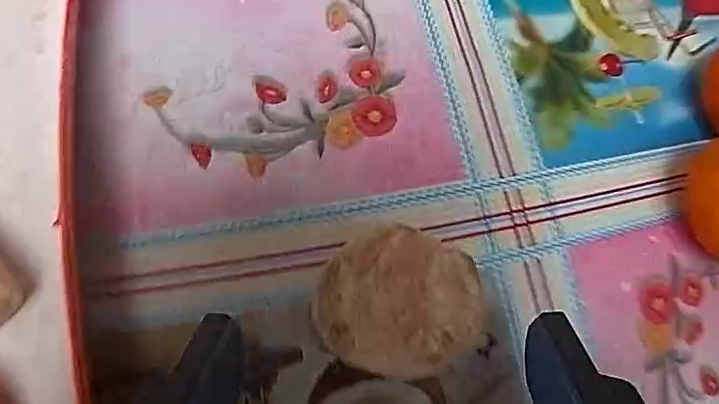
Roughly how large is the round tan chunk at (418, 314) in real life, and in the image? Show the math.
True size ≈ 3.8 cm
Edges: (325, 269), (477, 343)
Apparent size = √((477 - 325)² + (343 - 269)²) = 169 px
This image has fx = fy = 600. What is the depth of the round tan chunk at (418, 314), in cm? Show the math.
Distance = focal length × true size / apparent size = 600 × 3.8 / 169 = 13.5 cm
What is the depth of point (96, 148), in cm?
14.8
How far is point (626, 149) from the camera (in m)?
0.166
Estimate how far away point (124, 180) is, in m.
0.146
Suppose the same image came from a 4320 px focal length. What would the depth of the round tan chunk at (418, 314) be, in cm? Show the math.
Distance = focal length × true size / apparent size = 4320 × 3.8 / 169 = 97.1 cm
